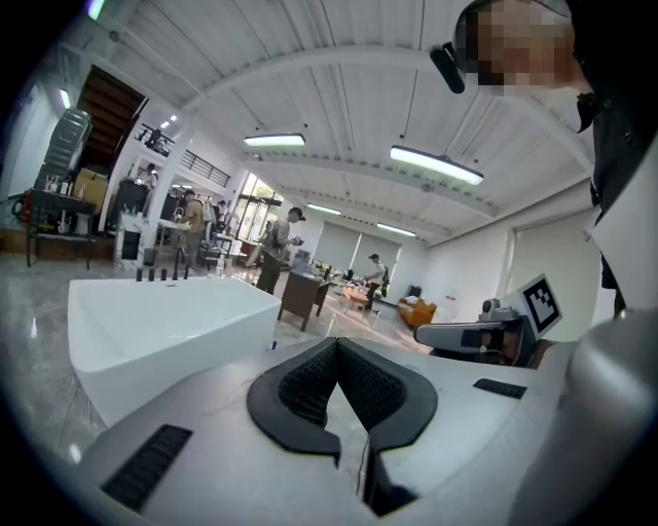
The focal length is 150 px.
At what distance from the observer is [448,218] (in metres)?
3.266

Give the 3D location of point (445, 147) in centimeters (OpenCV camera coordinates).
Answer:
(146.6, -149.1, 148.6)

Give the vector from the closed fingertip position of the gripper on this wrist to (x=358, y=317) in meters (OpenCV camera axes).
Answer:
(0.555, 1.200, 3.209)

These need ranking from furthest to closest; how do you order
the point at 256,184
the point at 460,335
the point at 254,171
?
the point at 256,184 > the point at 254,171 > the point at 460,335

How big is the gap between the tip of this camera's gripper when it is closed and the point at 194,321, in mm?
979

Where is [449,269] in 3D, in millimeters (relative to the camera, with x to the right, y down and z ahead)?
(3022, 208, 3482)

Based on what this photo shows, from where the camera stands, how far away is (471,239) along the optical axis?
2.894 meters

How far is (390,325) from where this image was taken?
3359 millimetres

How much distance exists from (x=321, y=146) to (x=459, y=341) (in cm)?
313.1

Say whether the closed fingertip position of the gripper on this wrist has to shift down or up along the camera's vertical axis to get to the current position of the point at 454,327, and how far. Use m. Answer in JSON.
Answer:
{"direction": "down", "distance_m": 0.023}

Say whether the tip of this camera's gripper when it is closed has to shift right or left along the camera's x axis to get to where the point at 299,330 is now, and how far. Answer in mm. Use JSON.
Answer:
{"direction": "left", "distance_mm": 478}

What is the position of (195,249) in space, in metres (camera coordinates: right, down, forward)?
(-2.501, -0.230, 2.301)

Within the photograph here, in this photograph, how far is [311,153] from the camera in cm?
268.0

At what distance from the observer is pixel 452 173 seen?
58.33 inches

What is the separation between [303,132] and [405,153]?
168.3 centimetres

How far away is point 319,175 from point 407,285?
4108 millimetres

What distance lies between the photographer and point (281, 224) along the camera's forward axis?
2.226 m

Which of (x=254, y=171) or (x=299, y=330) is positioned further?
(x=254, y=171)

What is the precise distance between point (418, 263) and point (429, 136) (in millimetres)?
3904

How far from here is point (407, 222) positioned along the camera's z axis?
13.481 ft

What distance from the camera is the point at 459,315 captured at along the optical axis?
2551 mm

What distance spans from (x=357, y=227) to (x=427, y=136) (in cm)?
336.9

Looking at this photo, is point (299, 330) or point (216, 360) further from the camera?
point (299, 330)

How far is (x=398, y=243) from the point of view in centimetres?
458.8

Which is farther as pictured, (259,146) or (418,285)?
(418,285)

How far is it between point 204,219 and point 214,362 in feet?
8.427

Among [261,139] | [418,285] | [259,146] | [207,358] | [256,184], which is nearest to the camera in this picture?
[207,358]
